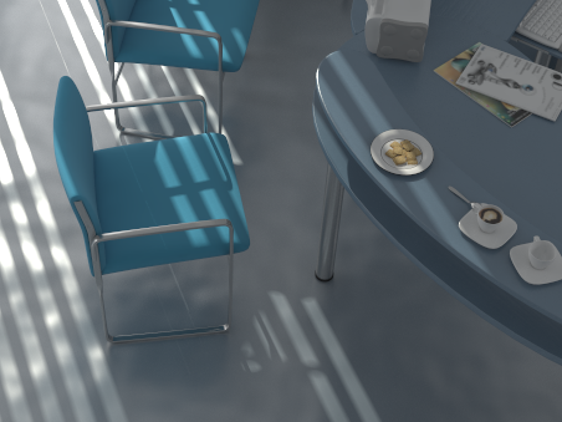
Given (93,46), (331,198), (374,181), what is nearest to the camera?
(374,181)

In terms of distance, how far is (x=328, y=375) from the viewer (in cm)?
346

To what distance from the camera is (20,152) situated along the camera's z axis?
4.00 meters

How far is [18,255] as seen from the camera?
3696mm

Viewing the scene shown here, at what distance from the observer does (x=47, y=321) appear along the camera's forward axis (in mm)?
3532

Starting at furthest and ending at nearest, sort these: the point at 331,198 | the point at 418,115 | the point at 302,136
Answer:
the point at 302,136, the point at 331,198, the point at 418,115

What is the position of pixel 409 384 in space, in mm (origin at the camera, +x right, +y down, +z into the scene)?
(395, 533, 3451)

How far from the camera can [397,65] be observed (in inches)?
129

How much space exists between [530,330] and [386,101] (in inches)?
28.2

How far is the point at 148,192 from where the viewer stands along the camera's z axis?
338 cm

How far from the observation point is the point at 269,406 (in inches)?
133

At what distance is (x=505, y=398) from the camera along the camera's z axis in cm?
343

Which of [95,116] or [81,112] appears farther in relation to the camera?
[95,116]

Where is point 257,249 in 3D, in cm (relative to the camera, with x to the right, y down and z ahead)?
(-8, 13, 376)

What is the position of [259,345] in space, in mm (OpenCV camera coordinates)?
(-70, 425, 3513)

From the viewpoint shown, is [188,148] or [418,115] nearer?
[418,115]

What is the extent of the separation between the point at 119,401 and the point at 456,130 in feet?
4.25

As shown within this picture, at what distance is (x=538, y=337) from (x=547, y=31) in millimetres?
1191

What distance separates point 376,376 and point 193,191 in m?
0.81

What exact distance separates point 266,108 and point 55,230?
3.15ft

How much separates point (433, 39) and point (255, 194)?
919 mm

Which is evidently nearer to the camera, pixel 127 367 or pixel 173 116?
pixel 127 367

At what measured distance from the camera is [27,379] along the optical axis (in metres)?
3.39
